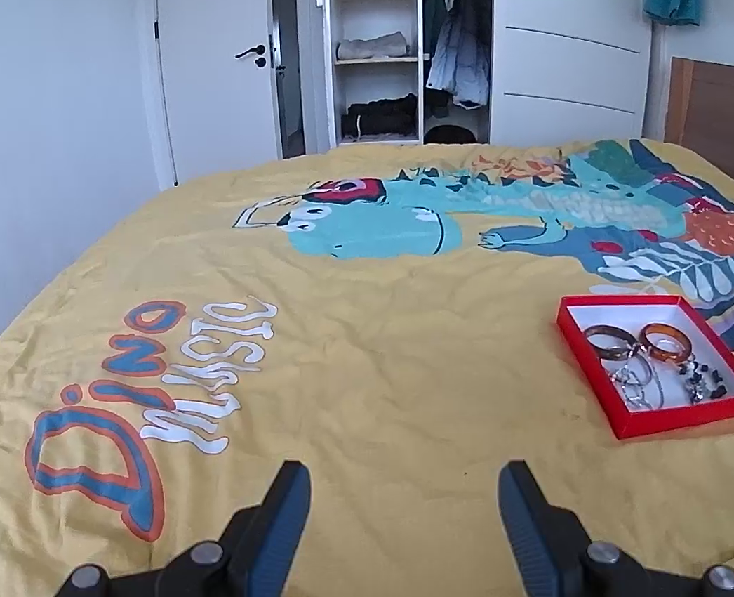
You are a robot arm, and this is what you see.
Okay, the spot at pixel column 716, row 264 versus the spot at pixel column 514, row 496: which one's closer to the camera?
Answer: The spot at pixel column 514, row 496
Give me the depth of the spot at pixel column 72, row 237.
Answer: 1.66 meters
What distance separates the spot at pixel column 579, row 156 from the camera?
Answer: 1.23 meters
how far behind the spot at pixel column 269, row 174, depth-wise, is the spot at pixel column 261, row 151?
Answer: 0.76 meters
